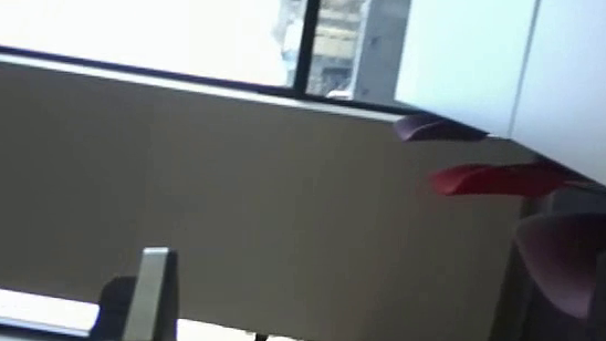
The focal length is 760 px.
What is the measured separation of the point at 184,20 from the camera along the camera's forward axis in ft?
11.98

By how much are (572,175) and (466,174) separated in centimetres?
26.6

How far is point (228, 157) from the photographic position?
3.58 m

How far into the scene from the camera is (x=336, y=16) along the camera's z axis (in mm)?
3701

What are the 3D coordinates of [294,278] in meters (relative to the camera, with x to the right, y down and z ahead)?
(-0.045, 0.526, 3.686)

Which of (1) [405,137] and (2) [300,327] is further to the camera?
(2) [300,327]

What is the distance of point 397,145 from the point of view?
3.60m

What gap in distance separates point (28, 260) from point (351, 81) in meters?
1.82

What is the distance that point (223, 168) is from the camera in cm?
358.2

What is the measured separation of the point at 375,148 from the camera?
360.3 cm

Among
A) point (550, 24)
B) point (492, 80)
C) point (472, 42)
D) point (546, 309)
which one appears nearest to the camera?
point (550, 24)

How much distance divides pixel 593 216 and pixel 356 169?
2090 millimetres

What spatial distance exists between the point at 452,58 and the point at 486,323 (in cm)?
180.7

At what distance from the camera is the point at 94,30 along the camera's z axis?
3.64 meters

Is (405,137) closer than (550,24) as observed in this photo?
No

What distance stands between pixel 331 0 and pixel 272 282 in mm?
1394

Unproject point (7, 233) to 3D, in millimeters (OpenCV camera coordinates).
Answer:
(-1453, 307, 3594)

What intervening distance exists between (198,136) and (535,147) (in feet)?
7.23

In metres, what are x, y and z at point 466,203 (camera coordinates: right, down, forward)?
(0.760, 0.155, 3.656)

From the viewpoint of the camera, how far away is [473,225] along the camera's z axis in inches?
144.62

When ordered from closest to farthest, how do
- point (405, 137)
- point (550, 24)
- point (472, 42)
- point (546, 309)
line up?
point (550, 24) < point (472, 42) < point (405, 137) < point (546, 309)

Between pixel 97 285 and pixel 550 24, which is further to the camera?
pixel 97 285

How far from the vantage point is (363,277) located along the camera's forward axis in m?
3.70
